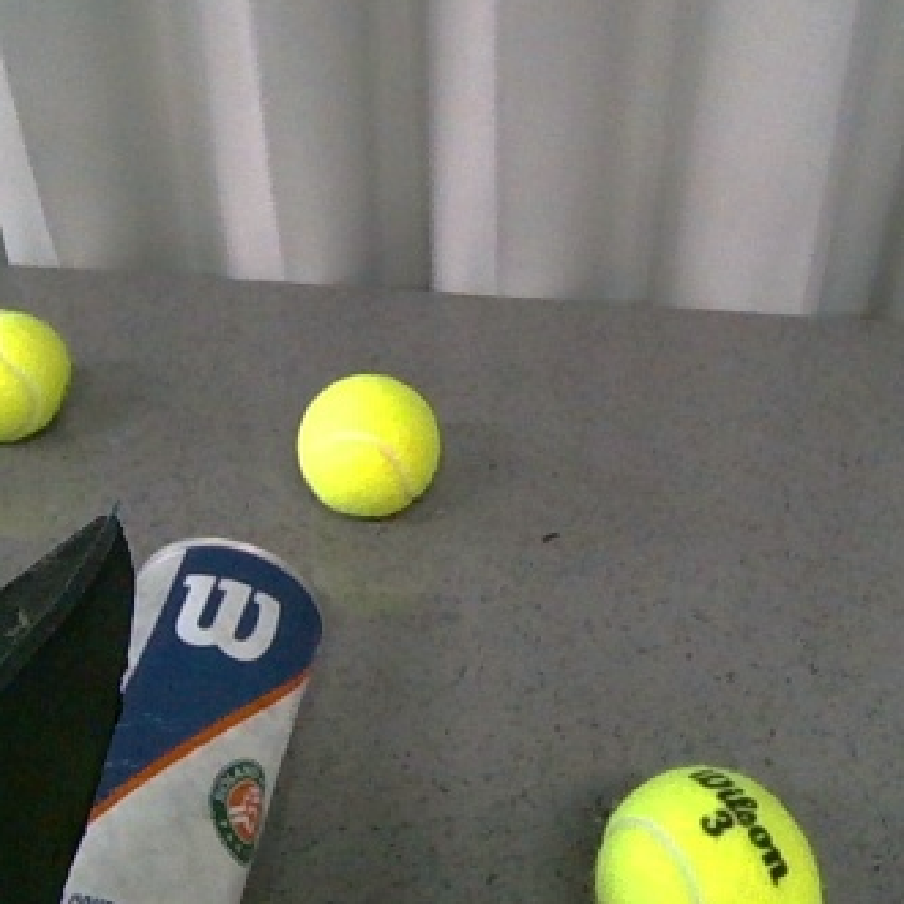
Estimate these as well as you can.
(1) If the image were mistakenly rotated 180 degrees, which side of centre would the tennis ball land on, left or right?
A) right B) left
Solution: B)
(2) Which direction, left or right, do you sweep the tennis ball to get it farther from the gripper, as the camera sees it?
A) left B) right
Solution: B)
